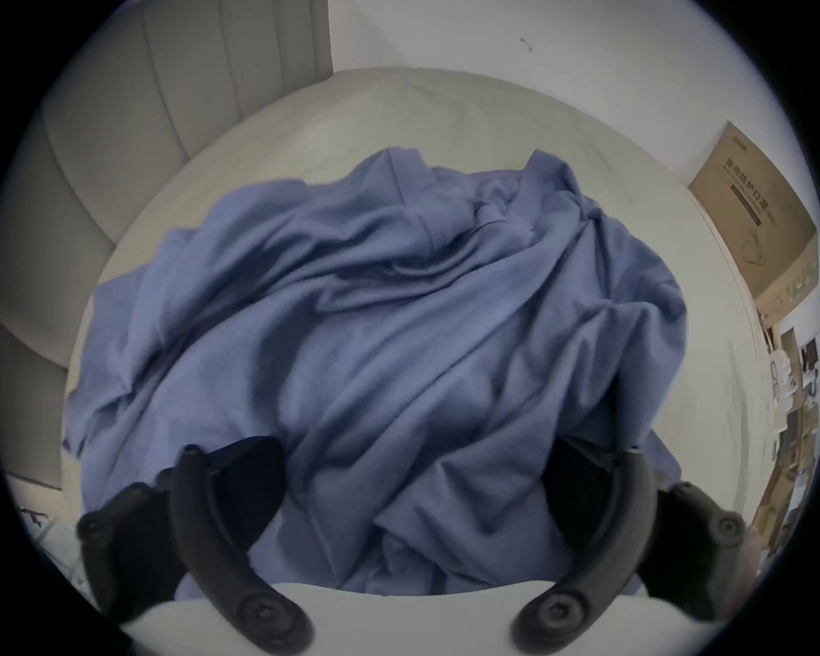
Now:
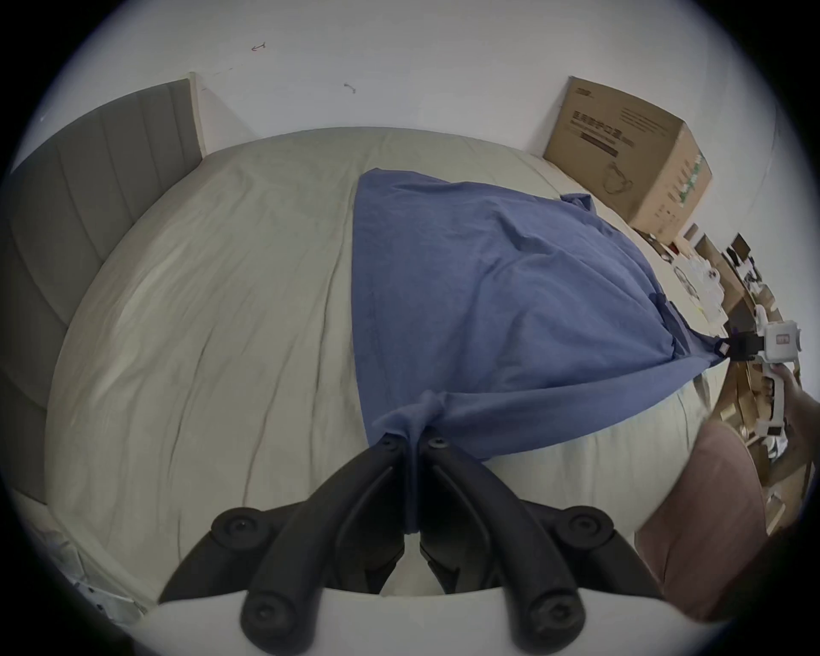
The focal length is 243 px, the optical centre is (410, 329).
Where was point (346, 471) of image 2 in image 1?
on the gripper
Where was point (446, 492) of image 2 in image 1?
on the gripper
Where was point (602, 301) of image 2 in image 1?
out of view
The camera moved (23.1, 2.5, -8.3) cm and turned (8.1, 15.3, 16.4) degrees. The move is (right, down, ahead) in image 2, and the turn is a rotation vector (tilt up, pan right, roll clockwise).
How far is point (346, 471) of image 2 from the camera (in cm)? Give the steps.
Match in image 1: it moves with the camera, so can't triangulate
Estimated depth ≈ 7.2 cm
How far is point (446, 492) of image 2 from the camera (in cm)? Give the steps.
Match in image 1: it moves with the camera, so can't triangulate
Estimated depth ≈ 6.9 cm
